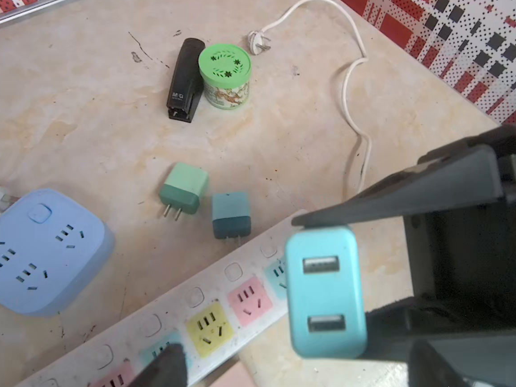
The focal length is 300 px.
After a horizontal mirror of the image, is the teal USB charger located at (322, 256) found to the left or right of the white power strip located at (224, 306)?

Left

A tight bounding box around the white power strip must grow to also include the teal USB charger. Which side edge has to be pushed outward, the left or right one?

Right

Which of the teal USB charger or the white power strip would a ball rolled straight from the camera at constant speed take longer to hit, if aimed at each in turn?

The white power strip

Would a camera move just long enough to touch the teal USB charger be too short to touch the white power strip?

Yes

